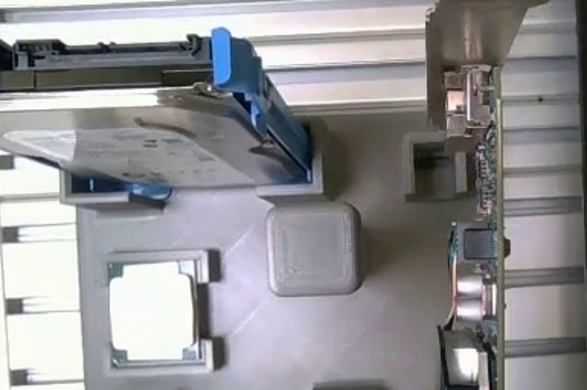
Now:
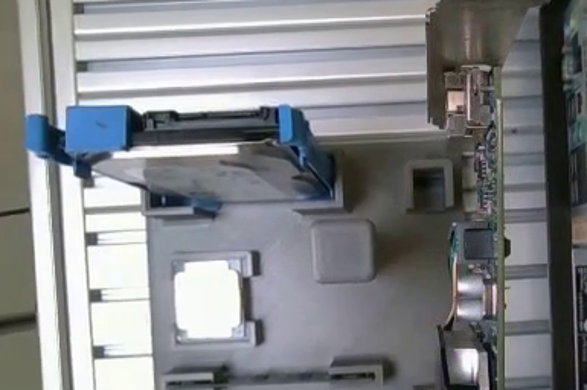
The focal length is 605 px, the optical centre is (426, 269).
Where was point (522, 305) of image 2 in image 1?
[549, 318]
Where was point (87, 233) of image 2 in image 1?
[3, 227]
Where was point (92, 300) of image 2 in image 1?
[9, 312]
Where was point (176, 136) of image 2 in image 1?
[62, 77]
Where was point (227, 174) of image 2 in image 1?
[159, 143]
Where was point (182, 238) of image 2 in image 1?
[121, 234]
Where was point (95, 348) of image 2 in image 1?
[13, 372]
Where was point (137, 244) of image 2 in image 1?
[66, 241]
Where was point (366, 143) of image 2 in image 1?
[355, 114]
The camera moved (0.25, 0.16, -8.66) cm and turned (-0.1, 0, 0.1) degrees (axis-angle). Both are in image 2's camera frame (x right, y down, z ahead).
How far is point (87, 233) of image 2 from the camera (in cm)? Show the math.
Match in image 1: (3, 227)
Lens distortion: small
Without the rotation = (3, 227) rotated by (0.1, 0, -0.1) degrees = (3, 227)
Shift in x = 3 - 87 = -84 px
Pixels from centre = 3 - 426 = -423 px
Depth = (focal length * move right - pixels from centre * move ahead) / shift = (605 * 0.25 - (-423) * (-8.66)) / (-84) = (151.25 - 3663.18) / (-84) = -3511.93 / (-84) = 41.8 cm
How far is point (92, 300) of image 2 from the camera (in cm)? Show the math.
Match in image 1: (9, 312)
Lens distortion: small
Without the rotation = (9, 312) rotated by (0.1, 0, -0.1) degrees = (9, 312)
Shift in x = 9 - 92 = -83 px
Pixels from centre = 9 - 426 = -417 px
Depth = (focal length * move right - pixels from centre * move ahead) / shift = (605 * 0.25 - (-417) * (-8.66)) / (-83) = (151.25 - 3611.22) / (-83) = -3459.97 / (-83) = 41.7 cm
